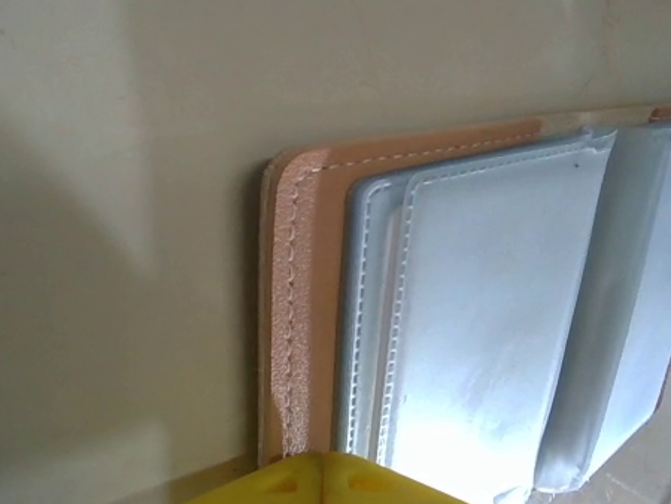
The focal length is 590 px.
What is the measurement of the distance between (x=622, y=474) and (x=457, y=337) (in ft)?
0.546

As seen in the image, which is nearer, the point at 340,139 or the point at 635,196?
the point at 340,139

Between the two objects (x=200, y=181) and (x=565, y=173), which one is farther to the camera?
(x=565, y=173)

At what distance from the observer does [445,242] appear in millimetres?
90

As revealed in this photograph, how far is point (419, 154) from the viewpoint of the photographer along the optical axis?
0.087 metres

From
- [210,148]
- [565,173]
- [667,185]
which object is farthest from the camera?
[667,185]

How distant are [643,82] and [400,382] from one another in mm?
92

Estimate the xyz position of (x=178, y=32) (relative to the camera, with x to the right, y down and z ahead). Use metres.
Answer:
(-0.017, -0.024, 0.064)

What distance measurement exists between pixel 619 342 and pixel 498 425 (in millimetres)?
41

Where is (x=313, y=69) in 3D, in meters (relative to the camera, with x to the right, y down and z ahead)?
(-0.003, -0.024, 0.077)

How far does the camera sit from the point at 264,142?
0.076m

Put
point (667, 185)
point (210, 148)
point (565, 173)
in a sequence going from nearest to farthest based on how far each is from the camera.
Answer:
point (210, 148)
point (565, 173)
point (667, 185)

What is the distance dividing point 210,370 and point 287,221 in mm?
24

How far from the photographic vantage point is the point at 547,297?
11.7 cm

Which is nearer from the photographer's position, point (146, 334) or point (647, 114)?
point (146, 334)

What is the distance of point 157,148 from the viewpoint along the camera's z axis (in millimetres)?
67

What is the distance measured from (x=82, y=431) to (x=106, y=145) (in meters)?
0.036

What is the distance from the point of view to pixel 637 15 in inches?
4.84

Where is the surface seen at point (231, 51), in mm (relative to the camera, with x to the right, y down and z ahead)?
(-12, -24, 69)

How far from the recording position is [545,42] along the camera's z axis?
0.106 m

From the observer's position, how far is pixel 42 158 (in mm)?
59

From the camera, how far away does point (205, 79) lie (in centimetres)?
6.8

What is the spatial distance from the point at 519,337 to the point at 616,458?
0.431ft
